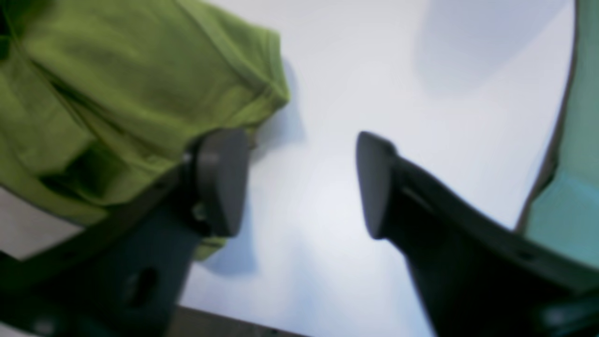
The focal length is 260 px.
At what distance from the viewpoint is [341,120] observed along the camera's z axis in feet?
0.641

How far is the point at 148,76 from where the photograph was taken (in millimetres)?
152

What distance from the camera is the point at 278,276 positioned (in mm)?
200

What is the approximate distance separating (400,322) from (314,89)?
0.693 feet

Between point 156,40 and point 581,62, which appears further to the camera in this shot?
point 581,62

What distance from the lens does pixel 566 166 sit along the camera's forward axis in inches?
8.80

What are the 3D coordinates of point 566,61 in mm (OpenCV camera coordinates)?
(232, -94, 220)

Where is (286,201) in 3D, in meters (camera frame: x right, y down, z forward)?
(-0.011, 0.025, 0.195)

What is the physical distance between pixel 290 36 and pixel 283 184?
10.6cm

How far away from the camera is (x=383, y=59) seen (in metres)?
0.195

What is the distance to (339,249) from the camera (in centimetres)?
20.6

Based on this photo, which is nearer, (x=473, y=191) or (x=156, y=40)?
(x=156, y=40)

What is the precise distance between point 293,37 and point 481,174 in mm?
193

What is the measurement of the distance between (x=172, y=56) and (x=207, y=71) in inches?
0.87

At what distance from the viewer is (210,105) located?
6.24 inches

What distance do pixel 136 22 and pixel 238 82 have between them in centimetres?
6.9

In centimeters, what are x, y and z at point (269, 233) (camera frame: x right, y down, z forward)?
(-2.3, 4.9, 19.5)

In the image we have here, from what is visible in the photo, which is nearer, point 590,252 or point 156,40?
point 156,40

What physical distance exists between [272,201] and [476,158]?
0.176 meters

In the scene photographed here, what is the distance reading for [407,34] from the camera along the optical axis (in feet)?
0.643

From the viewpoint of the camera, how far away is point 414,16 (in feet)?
0.641
